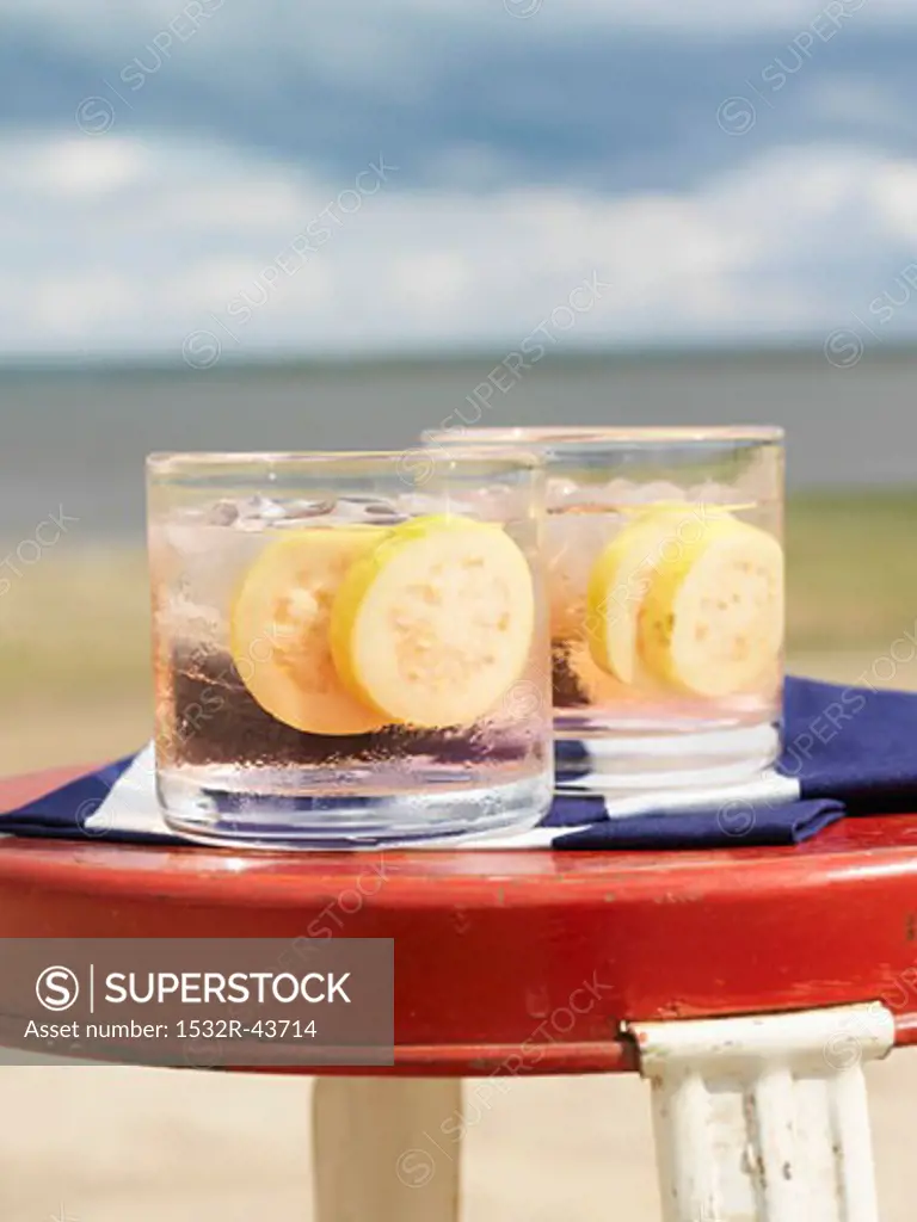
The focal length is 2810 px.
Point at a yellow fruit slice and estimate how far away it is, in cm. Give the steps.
Location: (435, 622)
Endpoints: (380, 713), (496, 526)
Span in pixels = √((496 − 380)² + (713 − 526)²) = 220 px
Physical span ≈ 4.6 cm
Depth = focal length × physical span / span in pixels = 2810 × 4.6 / 220 = 58.8 cm
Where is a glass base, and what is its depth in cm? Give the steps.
Location: (344, 812)
Endpoints: (164, 812), (546, 812)
Span in pixels = 546 − 164 = 382 px
Physical span ≈ 8.1 cm
Depth = focal length × physical span / span in pixels = 2810 × 8.1 / 382 = 59.6 cm
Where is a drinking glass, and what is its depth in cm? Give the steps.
Location: (349, 648)
Endpoints: (151, 516), (551, 779)
Span in pixels = √((551 − 151)² + (779 − 516)²) = 479 px
Physical span ≈ 10.1 cm
Depth = focal length × physical span / span in pixels = 2810 × 10.1 / 479 = 59.3 cm
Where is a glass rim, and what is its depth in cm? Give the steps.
Location: (333, 458)
Endpoints: (146, 462), (542, 455)
Span in pixels = √((542 − 146)² + (462 − 455)²) = 396 px
Physical span ≈ 8.4 cm
Depth = focal length × physical span / span in pixels = 2810 × 8.4 / 396 = 59.6 cm
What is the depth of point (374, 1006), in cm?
56.6
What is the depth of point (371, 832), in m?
0.595
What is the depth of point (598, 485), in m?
0.646
